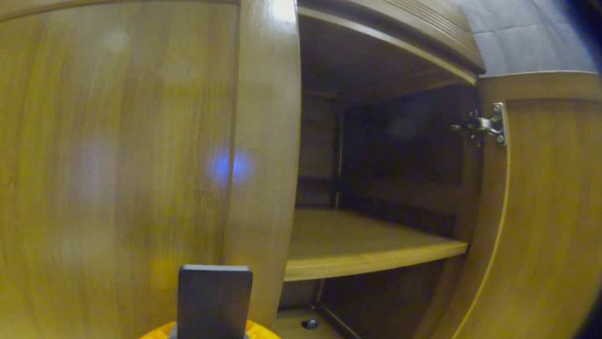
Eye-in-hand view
Checking: how far is the spot at x=126, y=135 from my camera right now?
Options: 8.6 cm | 16.4 cm
-> 8.6 cm
Looking at this photo, what's the depth of the spot at x=83, y=68?
Options: 5.6 cm | 7.9 cm | 11.1 cm
-> 7.9 cm
How far apart, point to point, are the spot at x=83, y=68 and the spot at x=128, y=270?
Options: 4.4 cm | 9.4 cm
-> 9.4 cm
Distance of the spot at x=108, y=95 from camera < 3.4 cm?
Options: Yes | No
-> No
What's the distance from my viewpoint to the spot at x=86, y=224?
Options: 7.9 cm | 4.4 cm | 14.0 cm
-> 7.9 cm
